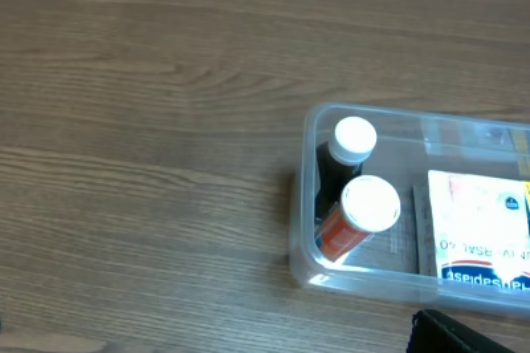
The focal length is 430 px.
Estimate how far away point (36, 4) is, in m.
0.500
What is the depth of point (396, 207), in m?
0.250
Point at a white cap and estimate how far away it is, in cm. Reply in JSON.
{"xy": [355, 137], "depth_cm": 29.8}
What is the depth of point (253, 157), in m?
0.421
